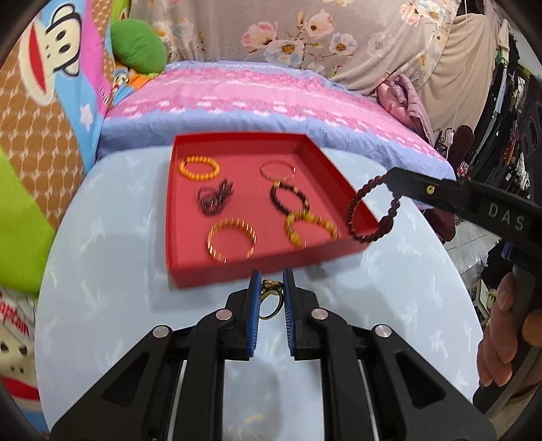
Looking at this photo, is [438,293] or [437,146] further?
[437,146]

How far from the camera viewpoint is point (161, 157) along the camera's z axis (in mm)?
328

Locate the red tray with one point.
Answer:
(258,265)

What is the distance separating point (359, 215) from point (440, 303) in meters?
0.202

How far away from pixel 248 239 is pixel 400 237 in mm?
249

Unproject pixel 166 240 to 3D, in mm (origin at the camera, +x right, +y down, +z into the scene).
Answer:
(-94, 18, 170)

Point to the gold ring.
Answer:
(270, 299)

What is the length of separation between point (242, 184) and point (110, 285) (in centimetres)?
23.0

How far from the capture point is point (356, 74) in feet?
3.089

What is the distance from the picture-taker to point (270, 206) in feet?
0.955

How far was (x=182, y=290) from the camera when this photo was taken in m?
0.190

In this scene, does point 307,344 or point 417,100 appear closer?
point 307,344

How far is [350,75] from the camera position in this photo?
958 millimetres

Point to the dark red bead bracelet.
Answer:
(371,210)

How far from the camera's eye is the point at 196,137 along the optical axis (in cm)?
30.9

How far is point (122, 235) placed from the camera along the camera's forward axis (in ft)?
0.698

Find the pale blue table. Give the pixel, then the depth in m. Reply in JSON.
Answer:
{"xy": [102, 258], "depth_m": 0.185}

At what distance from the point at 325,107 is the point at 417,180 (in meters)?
0.623

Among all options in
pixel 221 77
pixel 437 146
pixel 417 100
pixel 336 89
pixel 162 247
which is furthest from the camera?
pixel 437 146

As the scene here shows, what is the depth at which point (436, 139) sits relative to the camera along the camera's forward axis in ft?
3.382

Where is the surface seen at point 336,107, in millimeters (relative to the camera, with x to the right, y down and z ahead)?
(233, -405, 644)
